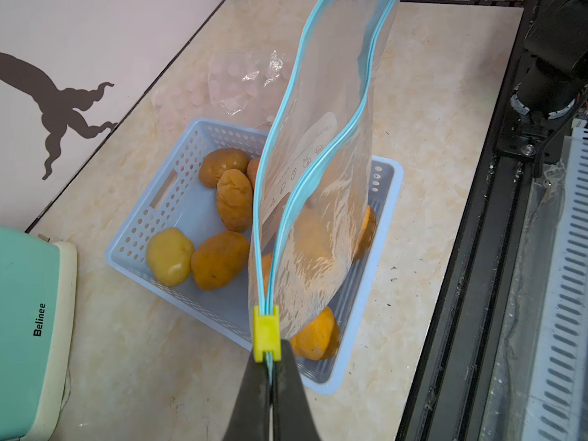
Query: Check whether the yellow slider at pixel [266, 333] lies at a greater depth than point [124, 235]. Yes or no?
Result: no
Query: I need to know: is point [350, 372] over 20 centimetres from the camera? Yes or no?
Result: yes
